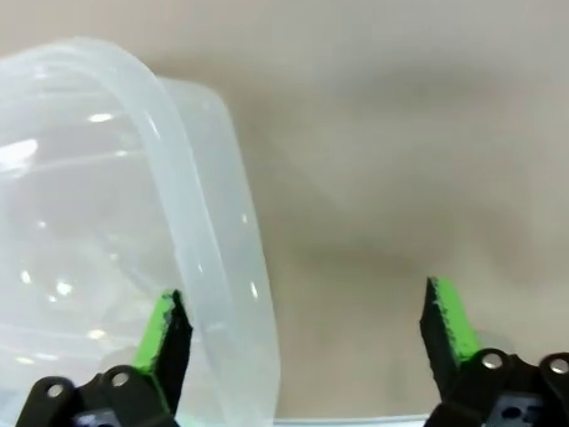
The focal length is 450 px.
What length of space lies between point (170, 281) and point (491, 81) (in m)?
0.184

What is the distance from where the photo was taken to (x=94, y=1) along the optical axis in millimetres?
198

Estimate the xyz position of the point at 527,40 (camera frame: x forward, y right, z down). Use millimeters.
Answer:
(161, 103, -72)

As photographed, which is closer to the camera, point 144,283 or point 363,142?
point 363,142

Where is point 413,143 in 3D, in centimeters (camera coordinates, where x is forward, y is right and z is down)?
(18.8, 5.6, -3.0)

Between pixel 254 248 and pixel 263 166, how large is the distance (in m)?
0.040

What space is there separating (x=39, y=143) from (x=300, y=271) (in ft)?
0.528

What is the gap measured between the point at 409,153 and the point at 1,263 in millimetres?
267

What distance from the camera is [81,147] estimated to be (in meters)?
0.219

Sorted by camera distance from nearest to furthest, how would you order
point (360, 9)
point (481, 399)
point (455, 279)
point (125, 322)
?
1. point (481, 399)
2. point (360, 9)
3. point (455, 279)
4. point (125, 322)

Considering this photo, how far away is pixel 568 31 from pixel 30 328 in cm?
35.5

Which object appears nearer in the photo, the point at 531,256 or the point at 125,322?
the point at 531,256

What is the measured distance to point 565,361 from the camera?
8.9 cm

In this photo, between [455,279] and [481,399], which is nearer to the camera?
[481,399]

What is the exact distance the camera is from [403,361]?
0.739 feet

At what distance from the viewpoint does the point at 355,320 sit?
0.223 meters

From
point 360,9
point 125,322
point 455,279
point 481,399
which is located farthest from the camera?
point 125,322

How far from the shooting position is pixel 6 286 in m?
0.270

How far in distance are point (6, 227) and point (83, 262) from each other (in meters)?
0.067

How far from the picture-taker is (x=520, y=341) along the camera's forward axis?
20.7cm

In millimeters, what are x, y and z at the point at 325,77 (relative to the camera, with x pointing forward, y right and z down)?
(187, 18, -58)

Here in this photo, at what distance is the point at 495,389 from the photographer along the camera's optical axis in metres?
0.086

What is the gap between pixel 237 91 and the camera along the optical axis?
19.8 cm
